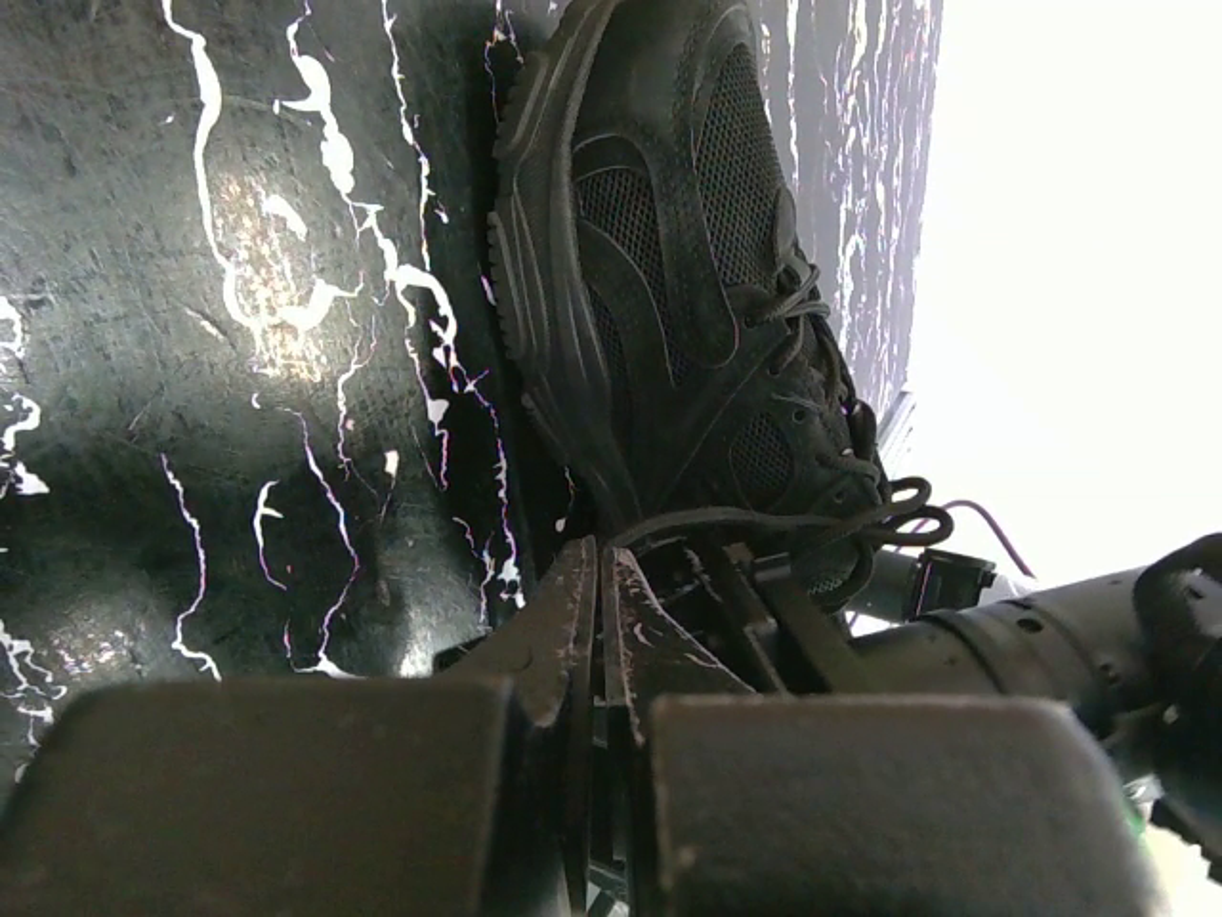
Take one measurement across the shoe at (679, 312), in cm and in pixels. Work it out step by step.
Physical span ≈ 9.2 cm
Edge pixels: (524, 373), (809, 261)
Span in pixels = √((809 - 524)² + (373 - 261)²) = 306 px
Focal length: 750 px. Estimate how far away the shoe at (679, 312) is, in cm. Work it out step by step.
Distance from the camera = focal length × physical span / span in pixels = 750 × 9.2 / 306 = 22.5 cm
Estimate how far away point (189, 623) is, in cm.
16.1
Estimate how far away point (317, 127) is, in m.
0.165
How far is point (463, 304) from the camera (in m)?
0.214
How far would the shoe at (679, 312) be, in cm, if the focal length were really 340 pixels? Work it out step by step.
Distance from the camera = focal length × physical span / span in pixels = 340 × 9.2 / 306 = 10.2 cm
